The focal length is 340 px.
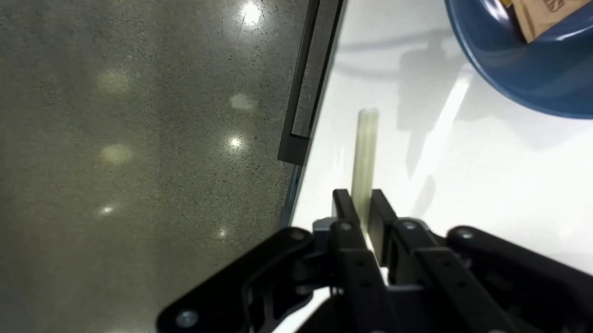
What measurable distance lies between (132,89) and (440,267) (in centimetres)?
127.7

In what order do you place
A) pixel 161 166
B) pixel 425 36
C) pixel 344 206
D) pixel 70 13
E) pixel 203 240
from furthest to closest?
1. pixel 203 240
2. pixel 161 166
3. pixel 70 13
4. pixel 425 36
5. pixel 344 206

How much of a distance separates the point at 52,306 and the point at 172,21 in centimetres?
166.4

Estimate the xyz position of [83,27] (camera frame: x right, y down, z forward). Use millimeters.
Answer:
(-686, -451, 1085)

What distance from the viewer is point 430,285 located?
3.64 inches

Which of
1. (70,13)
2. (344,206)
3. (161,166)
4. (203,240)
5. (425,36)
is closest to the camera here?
(344,206)

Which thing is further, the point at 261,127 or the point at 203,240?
the point at 203,240

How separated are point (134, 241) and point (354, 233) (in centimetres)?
162.8

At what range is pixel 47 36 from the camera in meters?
1.108

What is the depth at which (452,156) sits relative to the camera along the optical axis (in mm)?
258

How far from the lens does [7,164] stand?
1.373 meters

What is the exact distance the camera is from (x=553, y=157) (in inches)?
9.92

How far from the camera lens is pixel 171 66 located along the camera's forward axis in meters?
1.121

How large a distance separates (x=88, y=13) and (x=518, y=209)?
1.257 metres

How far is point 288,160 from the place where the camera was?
1.292 ft

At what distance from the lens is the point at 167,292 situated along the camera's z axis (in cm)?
168.5

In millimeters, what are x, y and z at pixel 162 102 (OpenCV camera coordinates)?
(-474, -232, 1189)

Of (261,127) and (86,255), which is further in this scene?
(86,255)

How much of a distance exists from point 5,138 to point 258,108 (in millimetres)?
1010

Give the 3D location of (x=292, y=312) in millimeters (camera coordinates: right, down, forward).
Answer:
(-2, 49, 116)

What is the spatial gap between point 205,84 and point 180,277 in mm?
974

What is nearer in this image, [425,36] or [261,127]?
[425,36]

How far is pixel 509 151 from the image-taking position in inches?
9.90
